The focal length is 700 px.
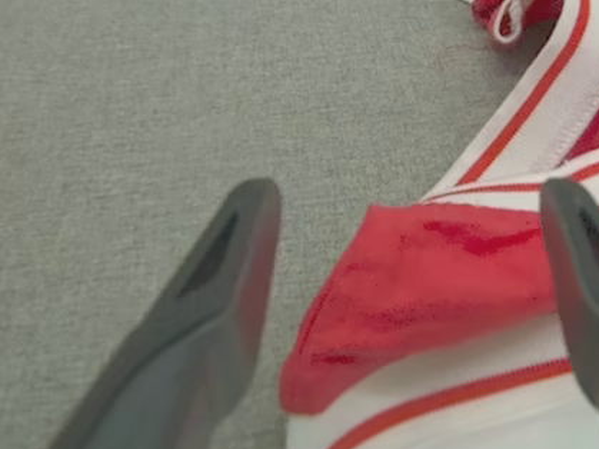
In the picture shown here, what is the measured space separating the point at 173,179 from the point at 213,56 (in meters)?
0.062

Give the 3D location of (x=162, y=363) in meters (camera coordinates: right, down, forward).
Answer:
(-0.014, 0.014, 0.079)

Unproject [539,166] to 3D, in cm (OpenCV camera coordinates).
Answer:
(6.1, -1.4, 17.3)

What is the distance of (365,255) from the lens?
0.125 meters

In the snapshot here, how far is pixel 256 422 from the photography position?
15.3 centimetres

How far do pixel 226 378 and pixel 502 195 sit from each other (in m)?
0.090

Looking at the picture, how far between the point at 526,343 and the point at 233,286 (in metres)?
0.086

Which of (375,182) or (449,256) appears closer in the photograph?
(449,256)

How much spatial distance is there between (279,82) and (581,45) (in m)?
0.099

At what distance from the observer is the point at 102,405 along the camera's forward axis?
0.246ft

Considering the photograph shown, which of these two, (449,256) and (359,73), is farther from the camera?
(359,73)

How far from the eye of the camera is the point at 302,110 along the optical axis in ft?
0.717

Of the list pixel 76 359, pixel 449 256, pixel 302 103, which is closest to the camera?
pixel 449 256

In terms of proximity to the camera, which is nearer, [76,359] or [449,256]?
[449,256]

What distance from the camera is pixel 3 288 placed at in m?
0.184

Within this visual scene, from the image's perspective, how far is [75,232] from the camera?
7.63 inches

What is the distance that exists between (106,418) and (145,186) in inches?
5.30

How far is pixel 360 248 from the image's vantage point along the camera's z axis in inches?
4.95

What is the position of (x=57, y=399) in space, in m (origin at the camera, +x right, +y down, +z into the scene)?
(-0.050, 0.037, 0.163)

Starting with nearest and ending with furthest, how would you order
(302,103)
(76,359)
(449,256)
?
(449,256)
(76,359)
(302,103)

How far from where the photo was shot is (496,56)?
0.228m

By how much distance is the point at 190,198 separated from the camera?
19.8 cm
